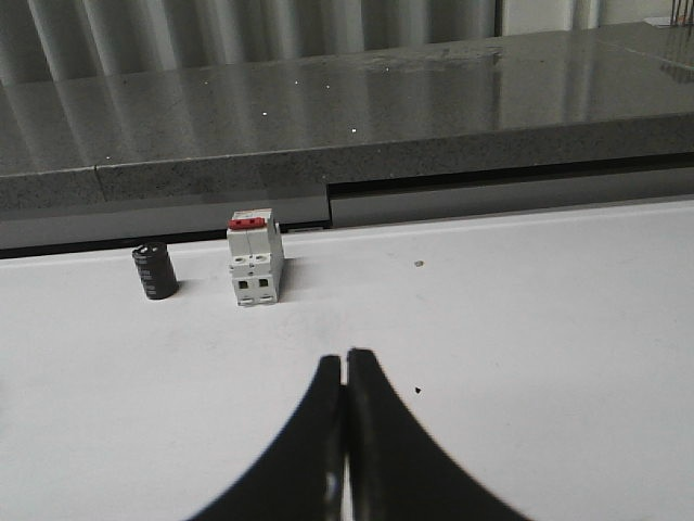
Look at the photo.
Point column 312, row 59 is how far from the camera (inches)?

40.2 inches

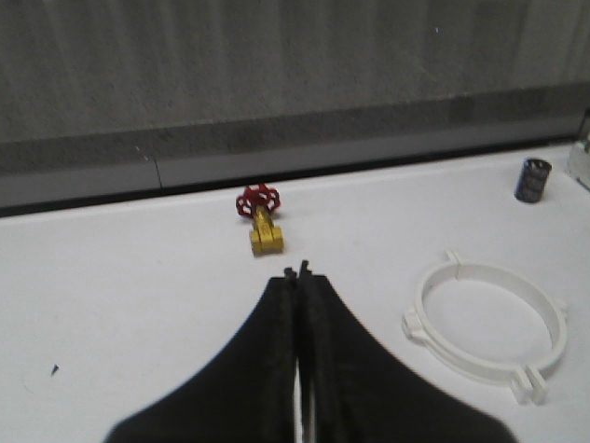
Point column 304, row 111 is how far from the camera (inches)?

21.6 inches

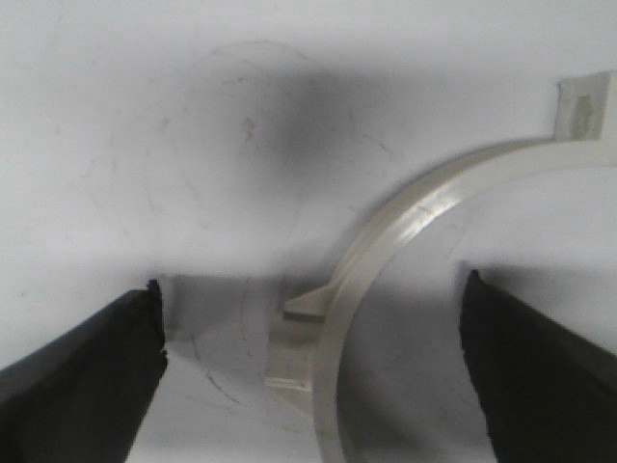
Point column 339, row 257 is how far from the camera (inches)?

5.1 inches

